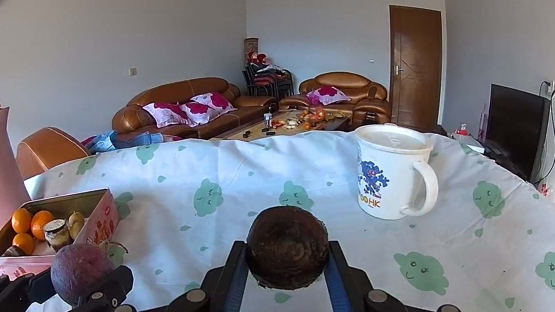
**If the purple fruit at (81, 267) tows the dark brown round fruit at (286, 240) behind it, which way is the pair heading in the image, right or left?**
left

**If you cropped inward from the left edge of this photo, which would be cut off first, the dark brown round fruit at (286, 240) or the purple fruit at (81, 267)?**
the purple fruit

